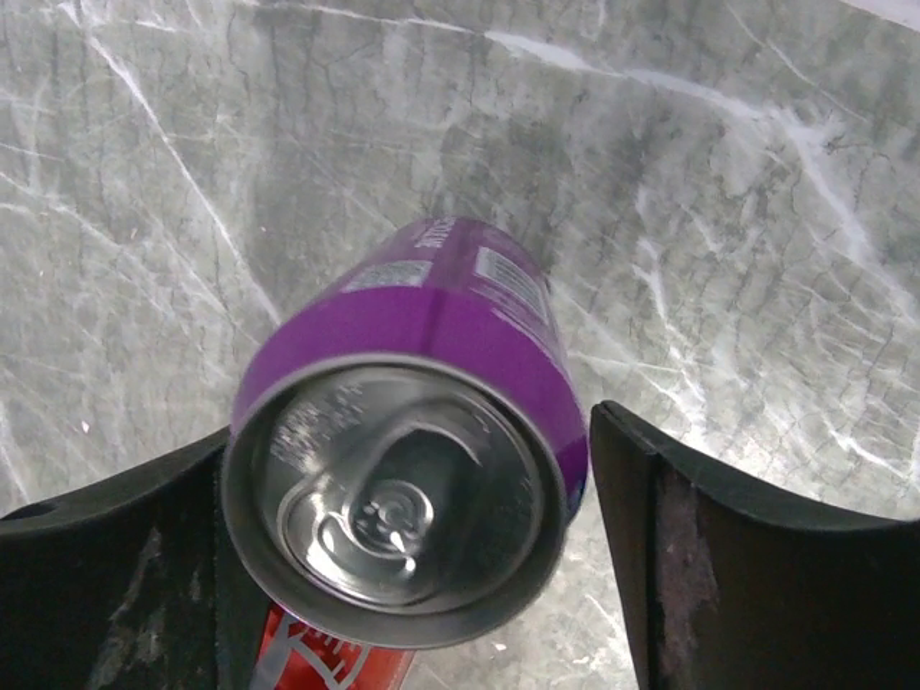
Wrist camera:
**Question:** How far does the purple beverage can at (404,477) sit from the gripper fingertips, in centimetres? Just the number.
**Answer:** 5.8

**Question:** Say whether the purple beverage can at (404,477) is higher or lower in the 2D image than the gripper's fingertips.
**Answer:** lower

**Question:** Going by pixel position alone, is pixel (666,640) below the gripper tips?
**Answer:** yes

